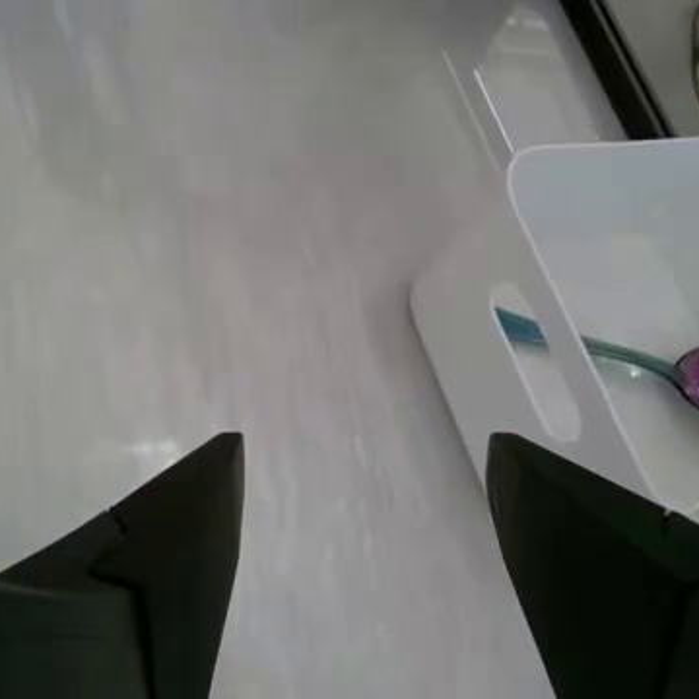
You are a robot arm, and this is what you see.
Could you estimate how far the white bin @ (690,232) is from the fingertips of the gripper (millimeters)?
291 mm.

